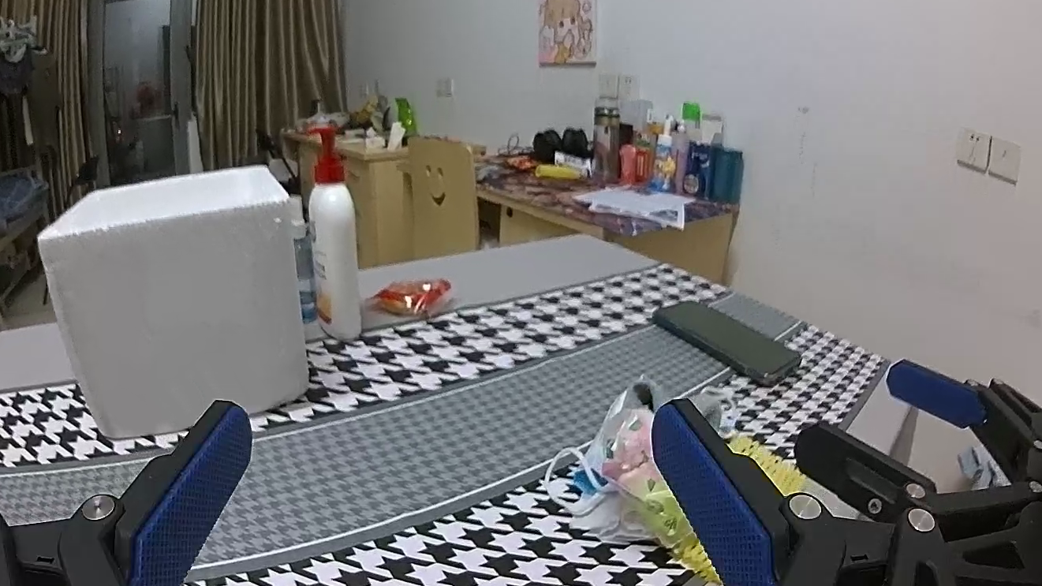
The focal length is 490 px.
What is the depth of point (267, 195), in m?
0.309
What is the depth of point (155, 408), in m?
0.295
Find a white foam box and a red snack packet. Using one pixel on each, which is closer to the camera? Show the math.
White foam box: pixel (172, 279), depth ≈ 27.7 cm
Red snack packet: pixel (422, 297), depth ≈ 50.7 cm
Depths: 27.7 < 50.7
Closer to the camera: white foam box
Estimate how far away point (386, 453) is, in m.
0.308
